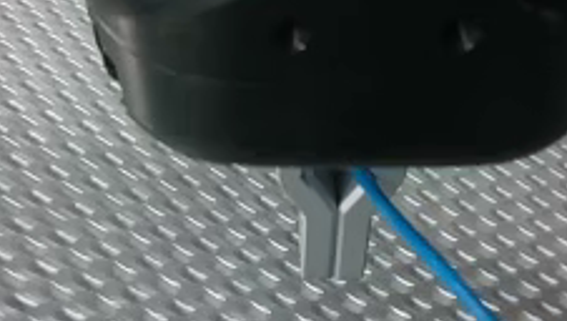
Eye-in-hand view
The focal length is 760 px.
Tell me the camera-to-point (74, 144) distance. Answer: approximately 38.7 cm
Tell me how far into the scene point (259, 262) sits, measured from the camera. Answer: approximately 34.6 cm
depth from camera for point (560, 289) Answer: approximately 36.9 cm
